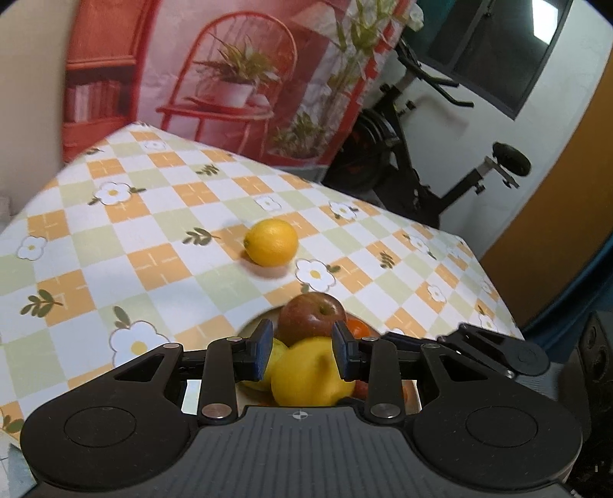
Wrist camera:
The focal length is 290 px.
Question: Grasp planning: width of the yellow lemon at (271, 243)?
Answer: 6 cm

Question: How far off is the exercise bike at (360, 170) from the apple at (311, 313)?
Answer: 135 cm

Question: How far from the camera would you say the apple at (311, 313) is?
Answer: 24 cm

